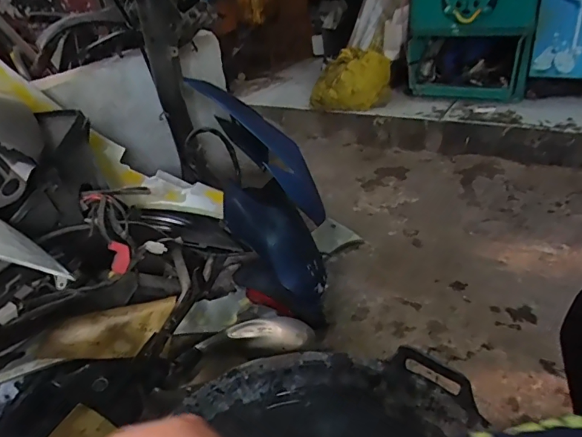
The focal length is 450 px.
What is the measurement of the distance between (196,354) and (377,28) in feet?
4.13

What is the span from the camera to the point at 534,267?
40.21 inches

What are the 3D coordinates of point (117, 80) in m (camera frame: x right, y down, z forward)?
(-0.413, -0.327, 1.072)

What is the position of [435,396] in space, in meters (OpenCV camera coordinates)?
(0.181, 0.222, 0.565)

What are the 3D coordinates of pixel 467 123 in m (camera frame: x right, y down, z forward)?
(0.581, -0.314, 1.487)

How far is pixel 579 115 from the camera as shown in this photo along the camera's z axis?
1.44 metres

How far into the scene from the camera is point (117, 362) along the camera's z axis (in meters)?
0.80

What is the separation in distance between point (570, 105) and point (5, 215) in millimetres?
1601

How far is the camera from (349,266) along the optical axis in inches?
41.88

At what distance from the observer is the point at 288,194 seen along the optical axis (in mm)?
1064

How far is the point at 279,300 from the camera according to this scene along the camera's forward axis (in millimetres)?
933

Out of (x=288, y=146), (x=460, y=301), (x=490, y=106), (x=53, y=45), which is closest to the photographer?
(x=460, y=301)

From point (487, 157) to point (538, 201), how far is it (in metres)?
0.25

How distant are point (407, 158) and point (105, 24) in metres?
0.97

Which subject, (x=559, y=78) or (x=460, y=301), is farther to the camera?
(x=559, y=78)

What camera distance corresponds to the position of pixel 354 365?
0.61 meters

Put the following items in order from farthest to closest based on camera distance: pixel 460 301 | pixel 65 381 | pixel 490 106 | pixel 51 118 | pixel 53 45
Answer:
pixel 490 106 > pixel 53 45 > pixel 460 301 > pixel 65 381 > pixel 51 118

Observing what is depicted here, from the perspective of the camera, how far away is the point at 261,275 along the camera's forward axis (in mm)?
935

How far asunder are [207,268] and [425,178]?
2.554 feet

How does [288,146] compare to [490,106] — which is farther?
[490,106]

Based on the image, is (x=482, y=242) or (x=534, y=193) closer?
(x=482, y=242)

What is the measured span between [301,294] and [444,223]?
0.50 m

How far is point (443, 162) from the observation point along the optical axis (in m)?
1.46
